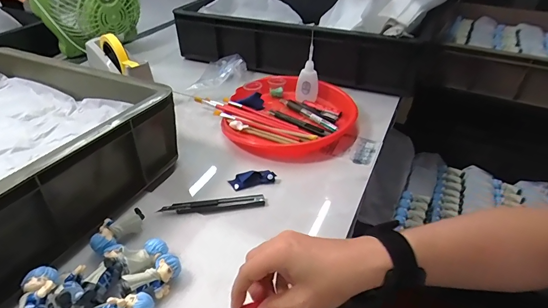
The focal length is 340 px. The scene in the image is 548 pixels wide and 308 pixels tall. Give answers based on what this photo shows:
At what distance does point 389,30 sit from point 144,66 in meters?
0.47

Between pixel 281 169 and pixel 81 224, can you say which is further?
pixel 281 169

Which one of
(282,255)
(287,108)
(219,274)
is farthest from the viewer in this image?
(287,108)

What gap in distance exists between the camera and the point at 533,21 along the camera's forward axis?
1.00 m

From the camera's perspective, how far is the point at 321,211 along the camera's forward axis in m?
0.45

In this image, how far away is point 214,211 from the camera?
1.455 feet

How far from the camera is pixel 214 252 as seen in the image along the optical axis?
1.293 ft

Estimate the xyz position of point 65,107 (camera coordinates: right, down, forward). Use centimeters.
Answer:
(-34.7, -7.7, 55.9)

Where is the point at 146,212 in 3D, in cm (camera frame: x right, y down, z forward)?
(-16.3, 7.5, 43.0)

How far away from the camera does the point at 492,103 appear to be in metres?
0.85

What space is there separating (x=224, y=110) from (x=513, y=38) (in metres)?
0.85

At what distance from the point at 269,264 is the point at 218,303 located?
0.10m

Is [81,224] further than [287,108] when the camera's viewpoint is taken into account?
No

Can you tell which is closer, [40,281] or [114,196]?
[40,281]

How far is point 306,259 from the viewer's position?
0.912 ft

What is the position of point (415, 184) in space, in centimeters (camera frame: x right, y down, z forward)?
(33.7, 7.3, 80.6)

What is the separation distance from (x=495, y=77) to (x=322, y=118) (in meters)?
0.50

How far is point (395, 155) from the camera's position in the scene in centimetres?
83.7

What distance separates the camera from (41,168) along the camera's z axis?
1.078ft

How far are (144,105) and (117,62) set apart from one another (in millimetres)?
294

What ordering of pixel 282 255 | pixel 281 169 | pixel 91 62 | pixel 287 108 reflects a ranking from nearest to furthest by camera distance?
pixel 282 255, pixel 281 169, pixel 287 108, pixel 91 62

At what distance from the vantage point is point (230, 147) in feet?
1.90

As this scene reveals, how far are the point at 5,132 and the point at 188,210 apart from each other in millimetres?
302
